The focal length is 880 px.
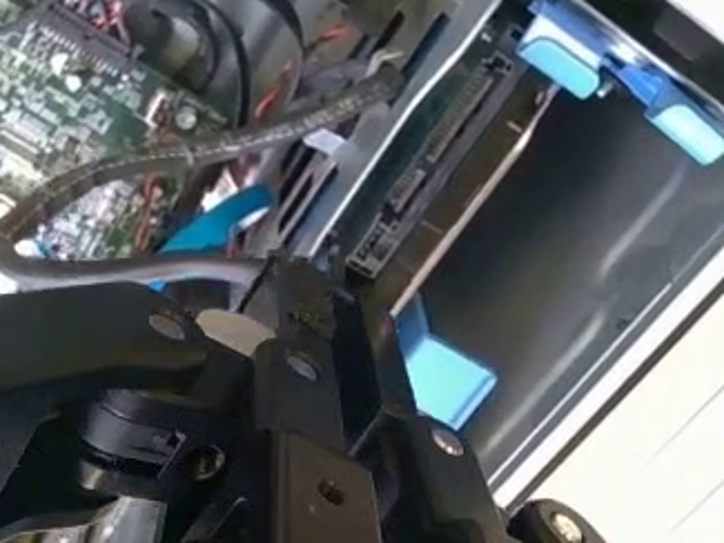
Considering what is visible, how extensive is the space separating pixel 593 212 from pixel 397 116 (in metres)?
0.079

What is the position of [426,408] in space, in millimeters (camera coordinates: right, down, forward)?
(15, 33, 214)

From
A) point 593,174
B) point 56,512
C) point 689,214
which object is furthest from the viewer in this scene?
point 593,174

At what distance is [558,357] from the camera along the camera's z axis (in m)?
0.227

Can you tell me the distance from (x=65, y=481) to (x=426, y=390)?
0.402ft

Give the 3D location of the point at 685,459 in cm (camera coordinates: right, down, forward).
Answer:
(15.2, 8.9, 42.0)

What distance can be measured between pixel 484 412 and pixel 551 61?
0.100 m

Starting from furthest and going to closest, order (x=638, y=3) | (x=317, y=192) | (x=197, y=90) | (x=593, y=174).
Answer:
(x=197, y=90) > (x=593, y=174) > (x=317, y=192) > (x=638, y=3)

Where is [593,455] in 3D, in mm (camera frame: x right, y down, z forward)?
(108, 87, 416)

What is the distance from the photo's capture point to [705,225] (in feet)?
0.669

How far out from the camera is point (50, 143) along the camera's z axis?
0.315m

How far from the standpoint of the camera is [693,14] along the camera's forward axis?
0.550ft

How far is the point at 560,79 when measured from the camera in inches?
7.00

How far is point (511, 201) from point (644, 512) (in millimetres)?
214

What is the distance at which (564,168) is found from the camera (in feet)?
0.915

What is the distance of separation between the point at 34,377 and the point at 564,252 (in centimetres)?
19.0

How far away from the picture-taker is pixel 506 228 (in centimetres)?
28.7

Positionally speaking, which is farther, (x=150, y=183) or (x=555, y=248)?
(x=150, y=183)

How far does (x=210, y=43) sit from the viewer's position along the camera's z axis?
304 mm

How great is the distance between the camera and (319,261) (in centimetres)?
20.3

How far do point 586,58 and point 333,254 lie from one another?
0.066 m

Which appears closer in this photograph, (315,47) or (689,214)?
(689,214)

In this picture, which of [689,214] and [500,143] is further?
[689,214]
